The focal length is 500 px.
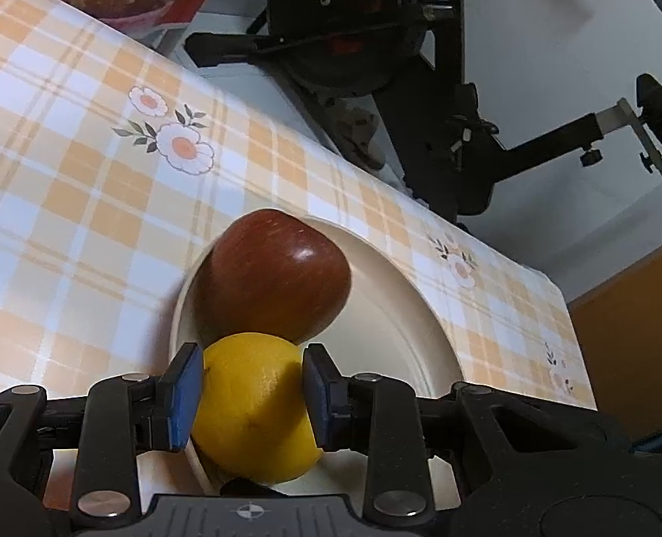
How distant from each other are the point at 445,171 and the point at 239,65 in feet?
2.071

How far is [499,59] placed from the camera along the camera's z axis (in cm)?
126.7

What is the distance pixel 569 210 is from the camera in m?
1.298

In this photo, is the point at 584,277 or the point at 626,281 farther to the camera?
the point at 584,277

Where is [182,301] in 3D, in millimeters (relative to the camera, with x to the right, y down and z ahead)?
(-59, 13, 193)

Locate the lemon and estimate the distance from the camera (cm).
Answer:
(254, 407), 14.9 cm

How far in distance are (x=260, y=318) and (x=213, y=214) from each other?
0.320ft

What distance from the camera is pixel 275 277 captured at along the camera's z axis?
0.620ft

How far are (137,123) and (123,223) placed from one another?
0.072 metres

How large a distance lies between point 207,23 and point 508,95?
0.876m

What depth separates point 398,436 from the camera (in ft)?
0.269

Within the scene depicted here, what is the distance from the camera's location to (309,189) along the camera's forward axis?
34.3 centimetres

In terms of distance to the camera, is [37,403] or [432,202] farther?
[432,202]

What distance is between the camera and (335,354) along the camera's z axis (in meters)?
0.270

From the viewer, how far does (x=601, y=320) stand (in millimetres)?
797

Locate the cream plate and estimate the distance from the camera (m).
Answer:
[403,312], 0.315 m

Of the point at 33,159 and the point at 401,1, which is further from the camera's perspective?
the point at 401,1

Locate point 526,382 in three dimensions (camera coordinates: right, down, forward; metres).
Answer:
(0.179, 0.103, 0.423)

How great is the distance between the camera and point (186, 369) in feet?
0.399
